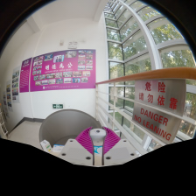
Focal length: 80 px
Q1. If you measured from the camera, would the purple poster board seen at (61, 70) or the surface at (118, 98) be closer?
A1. the purple poster board seen at (61, 70)

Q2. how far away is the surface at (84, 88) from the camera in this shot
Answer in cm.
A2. 209 centimetres

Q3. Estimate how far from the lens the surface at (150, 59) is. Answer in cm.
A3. 119 centimetres

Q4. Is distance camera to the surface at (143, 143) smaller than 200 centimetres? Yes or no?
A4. yes

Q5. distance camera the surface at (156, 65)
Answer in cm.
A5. 90 centimetres

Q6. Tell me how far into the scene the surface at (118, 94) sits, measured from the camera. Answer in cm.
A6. 248 centimetres

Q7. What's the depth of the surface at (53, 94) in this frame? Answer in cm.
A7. 194 centimetres

